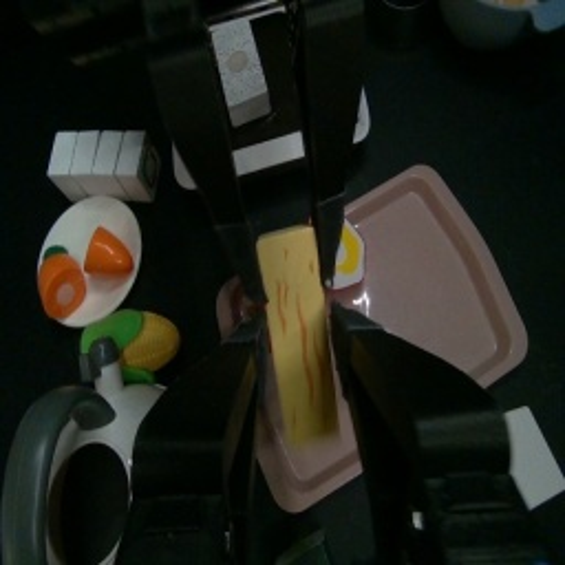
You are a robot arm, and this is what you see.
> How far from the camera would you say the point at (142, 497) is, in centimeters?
Somewhere near 7.1 cm.
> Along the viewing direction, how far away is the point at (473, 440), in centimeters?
Around 7.1 cm.
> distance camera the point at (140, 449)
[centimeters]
It's 7.1 cm away.
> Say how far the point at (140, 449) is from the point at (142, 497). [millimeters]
Around 7 mm, point to point.
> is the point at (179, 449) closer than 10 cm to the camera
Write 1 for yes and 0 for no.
1
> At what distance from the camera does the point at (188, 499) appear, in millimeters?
About 71 mm from the camera.
